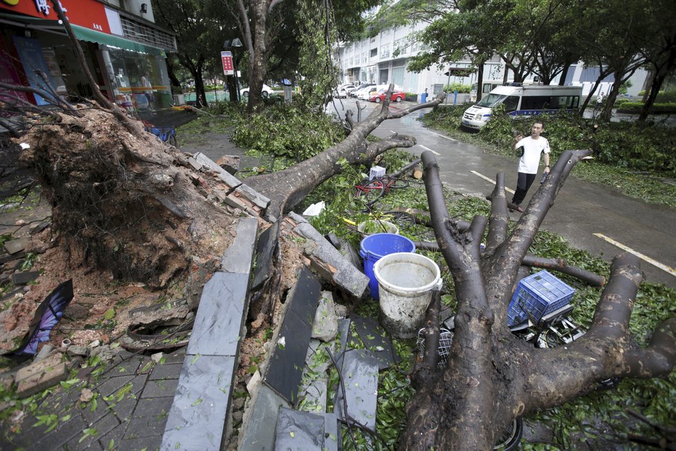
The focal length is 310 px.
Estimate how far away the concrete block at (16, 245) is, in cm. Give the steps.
Edge pixels: (4, 248), (28, 240)
Actual span: about 28.2 cm
Span in the image = sqrt((28 - 4)^2 + (248 - 240)^2) = 25 px
Distance from the camera = focal length * actual span / span in the image = 310 * 28.2 / 25 = 349.7 cm
